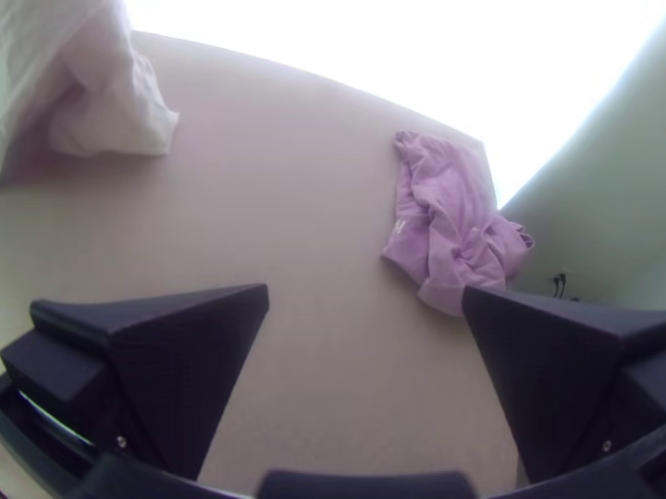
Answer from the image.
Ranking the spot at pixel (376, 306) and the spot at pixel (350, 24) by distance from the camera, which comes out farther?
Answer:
Ranking the spot at pixel (376, 306) and the spot at pixel (350, 24) by depth, the farther comes out as the spot at pixel (350, 24).
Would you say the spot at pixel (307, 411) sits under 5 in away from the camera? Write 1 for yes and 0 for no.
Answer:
0
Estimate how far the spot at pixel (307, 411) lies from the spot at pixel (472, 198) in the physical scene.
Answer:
The real-world distance between the spot at pixel (472, 198) and the spot at pixel (307, 411) is approximately 12.6 in.
